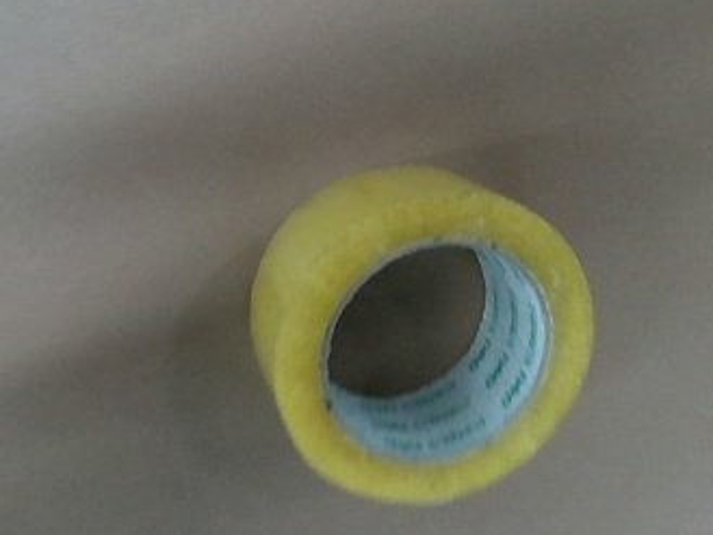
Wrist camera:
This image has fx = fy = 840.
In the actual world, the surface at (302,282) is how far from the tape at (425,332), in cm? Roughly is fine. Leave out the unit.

8

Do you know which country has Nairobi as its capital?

Kenya

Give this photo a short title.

Roll on a Plain Surface

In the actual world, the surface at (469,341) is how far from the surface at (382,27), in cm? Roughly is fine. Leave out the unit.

12

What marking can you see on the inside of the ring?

There is repeated green printing on a pale background.

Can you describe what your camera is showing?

It shows a roll of yellow tape on a plain brownish-grey surface, slightly blurry.

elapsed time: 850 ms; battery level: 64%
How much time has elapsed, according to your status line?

850 ms

